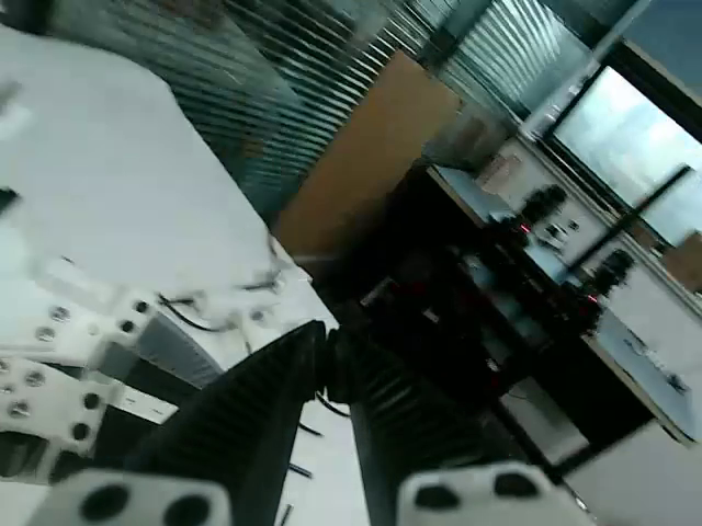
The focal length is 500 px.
* **the spot at pixel <386, 48> camera depth:** 1.32 m.
* **measured distance the spot at pixel <388, 454> to the spot at pixel <292, 155>:** 1.33 m.
* **range to the spot at pixel <494, 105>:** 1.92 m.
* **the spot at pixel <176, 247> camera distance:** 0.56 m.
* **closest between the spot at pixel <362, 124> and the spot at pixel <631, 103>:** The spot at pixel <362, 124>.
* **lens-to-spot at pixel <388, 454> distance:** 0.08 m.
* **viewer distance to the spot at pixel <292, 155>:** 1.37 m.
